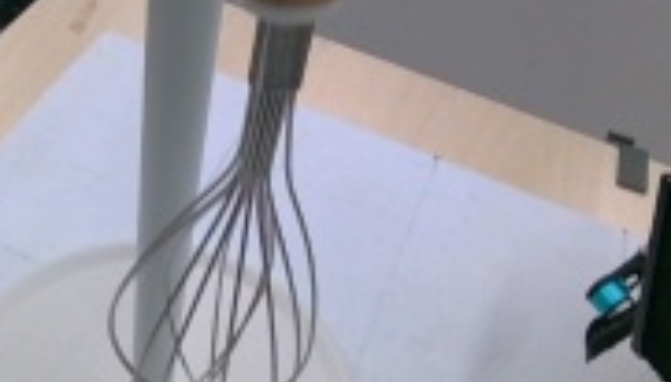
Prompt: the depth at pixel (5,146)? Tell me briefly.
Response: Close to 477 millimetres.

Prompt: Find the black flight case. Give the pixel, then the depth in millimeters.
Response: I can't answer that: there isn't a black flight case in the photo.

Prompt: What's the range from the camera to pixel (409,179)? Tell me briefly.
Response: Somewhere near 529 millimetres.

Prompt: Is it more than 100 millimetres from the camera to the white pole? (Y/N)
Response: Y

